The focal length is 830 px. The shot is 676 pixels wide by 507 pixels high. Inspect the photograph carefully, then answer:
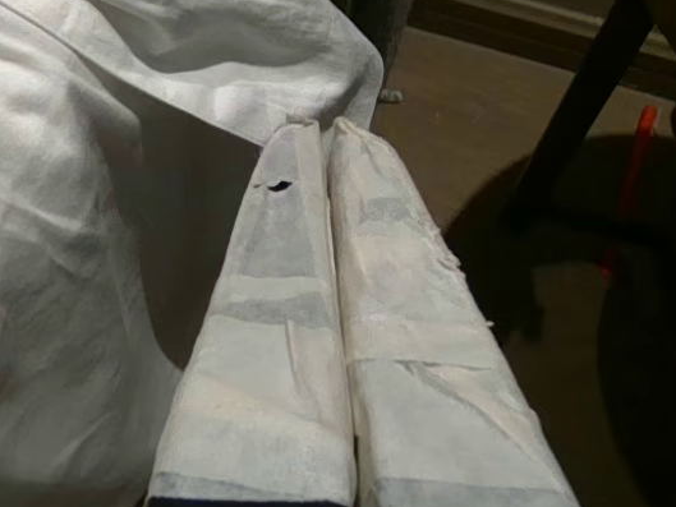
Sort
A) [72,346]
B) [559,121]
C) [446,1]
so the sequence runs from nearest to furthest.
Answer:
[72,346]
[559,121]
[446,1]

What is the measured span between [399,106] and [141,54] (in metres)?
0.66

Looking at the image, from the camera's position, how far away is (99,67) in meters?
0.25

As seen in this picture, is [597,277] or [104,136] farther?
[597,277]

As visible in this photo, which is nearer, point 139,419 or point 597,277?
point 139,419

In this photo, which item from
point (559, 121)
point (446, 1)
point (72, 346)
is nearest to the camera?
point (72, 346)

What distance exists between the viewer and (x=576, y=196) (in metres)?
0.88

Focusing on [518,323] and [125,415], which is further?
[518,323]

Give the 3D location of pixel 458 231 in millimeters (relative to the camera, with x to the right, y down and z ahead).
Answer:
(119, -22, 848)

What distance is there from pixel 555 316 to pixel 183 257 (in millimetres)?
551

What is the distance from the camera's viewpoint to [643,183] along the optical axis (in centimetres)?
89.1

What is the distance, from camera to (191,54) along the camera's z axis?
0.872 feet

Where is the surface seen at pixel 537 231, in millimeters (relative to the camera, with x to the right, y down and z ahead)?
(198, -22, 856)

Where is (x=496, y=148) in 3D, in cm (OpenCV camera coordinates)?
(16.5, -11.1, 88.8)

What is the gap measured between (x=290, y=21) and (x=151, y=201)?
83 millimetres

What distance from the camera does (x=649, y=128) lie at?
0.91 metres

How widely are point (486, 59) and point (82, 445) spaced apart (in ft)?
2.46

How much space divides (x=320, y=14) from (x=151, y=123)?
71 millimetres

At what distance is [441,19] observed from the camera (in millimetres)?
945

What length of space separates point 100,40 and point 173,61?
26 millimetres

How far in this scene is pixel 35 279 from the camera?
22.6 cm

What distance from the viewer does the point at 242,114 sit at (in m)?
0.28

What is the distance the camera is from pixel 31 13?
0.770ft
